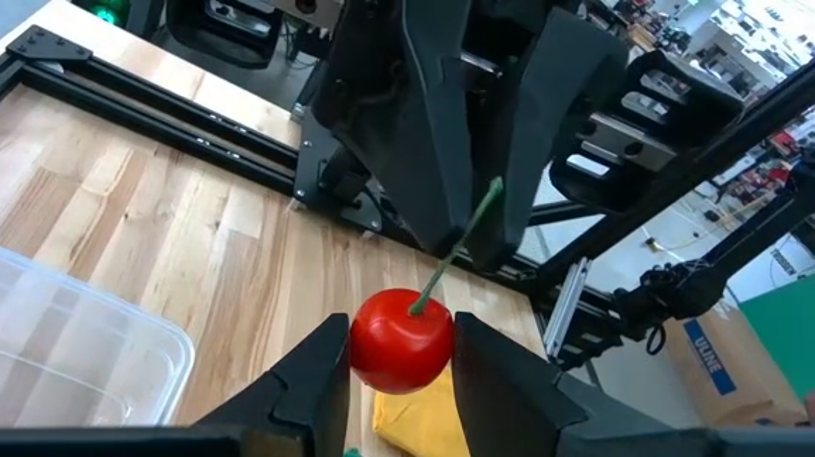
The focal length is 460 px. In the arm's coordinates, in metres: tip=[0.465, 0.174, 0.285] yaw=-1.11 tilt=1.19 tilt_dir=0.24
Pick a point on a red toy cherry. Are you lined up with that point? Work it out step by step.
Red toy cherry: at (401, 339)
Spot straight below the gripper: (408, 337)
Offset right in the picture ≈ -0.007 m
Offset up in the picture ≈ -0.008 m
Picture right, in the arm's axes = (cos(yaw), sin(yaw)) = (cos(-1.11), sin(-1.11)) = (0.445, -0.896)
Picture up, in the arm's axes = (-sin(yaw), cos(yaw)) = (0.896, 0.445)
Move = offset right * picture right + offset up * picture up = -0.007 * (0.445, -0.896) + (-0.008) * (0.896, 0.445) = (-0.010, 0.003) m
New position = tip + move = (0.465, 0.174) + (-0.010, 0.003) = (0.455, 0.177) m
Length of the move = sqrt((-0.010)^2 + 0.003^2) = 0.010 m
Lined up (within 0.02 m)? 0.010 < 0.02, so yes
